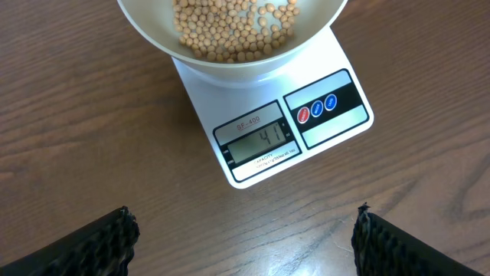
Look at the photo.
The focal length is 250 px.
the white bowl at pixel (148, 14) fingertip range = 7.2 inches
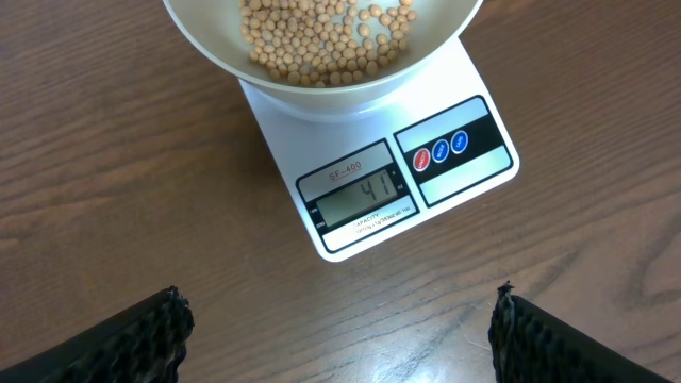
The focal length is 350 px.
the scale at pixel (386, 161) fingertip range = 5.9 inches
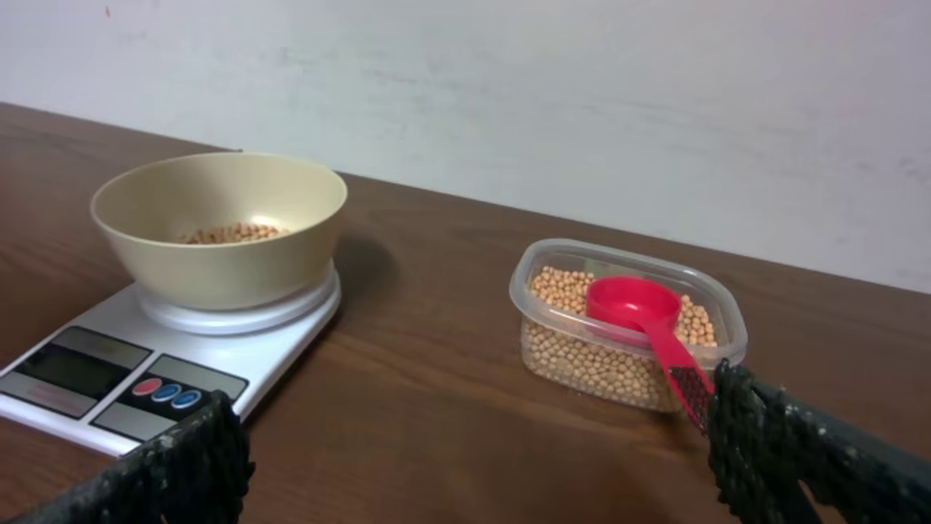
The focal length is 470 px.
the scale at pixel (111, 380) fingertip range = 11.4 inches
